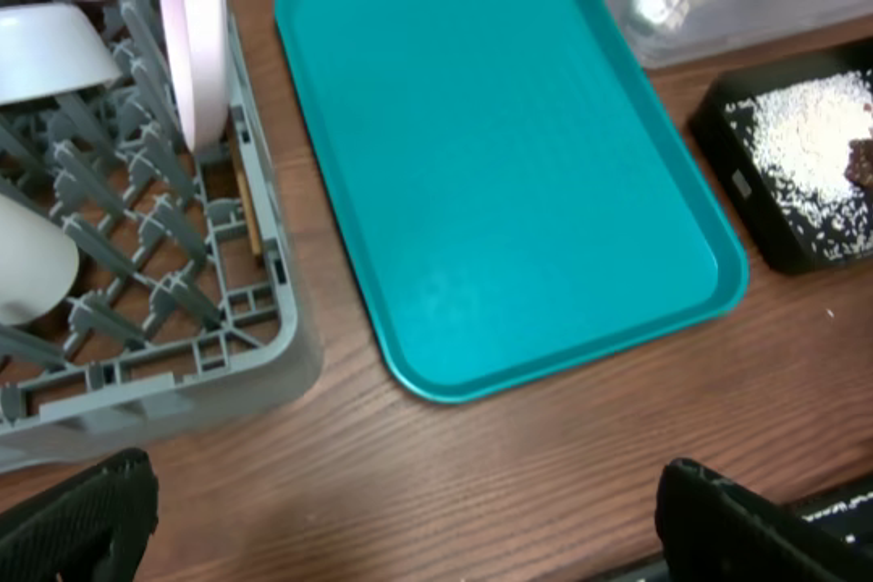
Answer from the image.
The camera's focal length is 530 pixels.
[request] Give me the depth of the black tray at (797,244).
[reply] 39.9 centimeters.
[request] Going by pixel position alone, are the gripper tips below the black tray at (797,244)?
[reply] Yes.
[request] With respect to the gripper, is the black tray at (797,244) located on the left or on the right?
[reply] Right.
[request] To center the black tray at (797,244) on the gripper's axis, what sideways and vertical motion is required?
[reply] Right by 29.9 centimeters / down by 7.1 centimeters.
